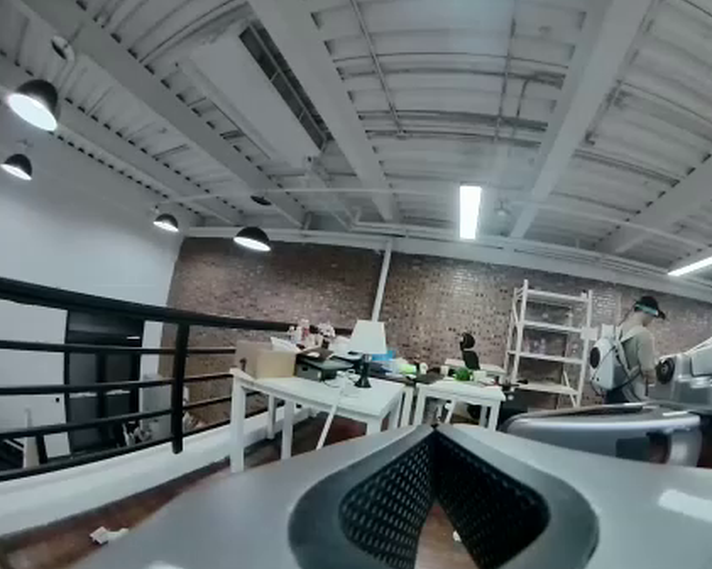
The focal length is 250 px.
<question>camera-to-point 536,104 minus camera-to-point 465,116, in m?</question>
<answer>About -0.43 m</answer>
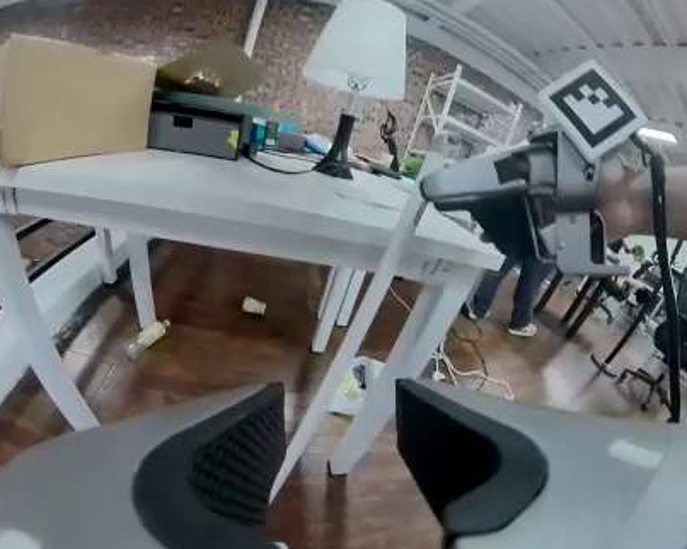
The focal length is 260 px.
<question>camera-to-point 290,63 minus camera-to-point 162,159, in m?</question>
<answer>About 2.05 m</answer>
